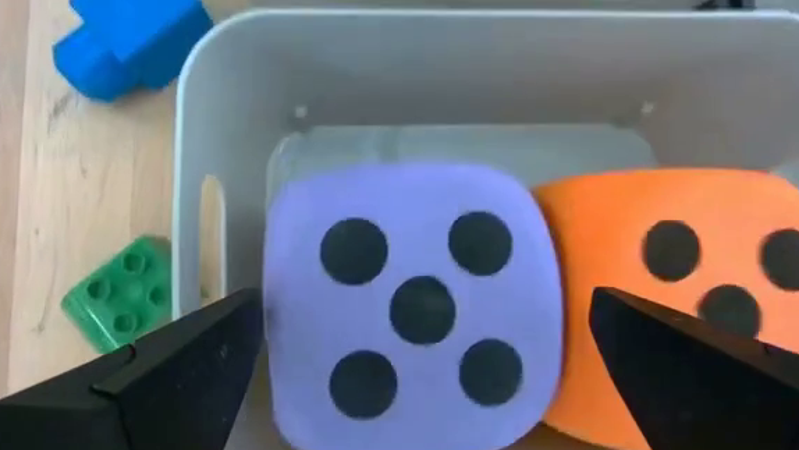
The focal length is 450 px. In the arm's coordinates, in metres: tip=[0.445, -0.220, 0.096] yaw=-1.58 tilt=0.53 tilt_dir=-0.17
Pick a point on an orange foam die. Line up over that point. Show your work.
Orange foam die: at (688, 296)
Going straight down, the gripper lands at: (423, 305)
Error right in the image ≈ 0.070 m
Error up in the image ≈ 0.003 m
Image right, in the arm's axes = (cos(yaw), sin(yaw)) = (cos(-1.58), sin(-1.58)) = (-0.009, -1.000)
Image up, in the arm's axes = (-sin(yaw), cos(yaw)) = (1.000, -0.009)
Move = error right × image right + error up × image up = 0.070 × (-0.009, -1.000) + 0.003 × (1.000, -0.009) = (0.002, -0.070) m
Goal = tip + move = (0.445, -0.220) + (0.002, -0.070) = (0.447, -0.290) m
Length of the move = √(0.002² + (-0.070)²) = 0.070 m
Lined up before the move (within 0.02 m)? 0.070 ≥ 0.02, so no
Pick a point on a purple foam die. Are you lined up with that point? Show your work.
Purple foam die: at (408, 303)
Going straight down, the gripper lands at: (423, 305)
Error right in the image ≈ -0.003 m
Error up in the image ≈ 0.000 m
Image right, in the arm's axes = (cos(yaw), sin(yaw)) = (cos(-1.58), sin(-1.58)) = (-0.009, -1.000)
Image up, in the arm's axes = (-sin(yaw), cos(yaw)) = (1.000, -0.009)
Move = error right × image right + error up × image up = -0.003 × (-0.009, -1.000) + 0.000 × (1.000, -0.009) = (0.000, 0.003) m
Goal = tip + move = (0.445, -0.220) + (0.000, 0.003) = (0.445, -0.217) m
Length of the move = √(0.000² + 0.003²) = 0.003 m
Lined up (within 0.02 m)? 0.003 < 0.02, so yes
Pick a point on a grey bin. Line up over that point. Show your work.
Grey bin: at (219, 71)
Going straight down, the gripper lands at: (423, 305)
Error right in the image ≈ -0.055 m
Error up in the image ≈ 0.063 m
Image right, in the arm's axes = (cos(yaw), sin(yaw)) = (cos(-1.58), sin(-1.58)) = (-0.009, -1.000)
Image up, in the arm's axes = (-sin(yaw), cos(yaw)) = (1.000, -0.009)
Move = error right × image right + error up × image up = -0.055 × (-0.009, -1.000) + 0.063 × (1.000, -0.009) = (0.063, 0.054) m
Goal = tip + move = (0.445, -0.220) + (0.063, 0.054) = (0.508, -0.166) m
Length of the move = √(0.063² + 0.054²) = 0.083 m
Lined up before the move (within 0.02 m)? 0.083 ≥ 0.02, so no
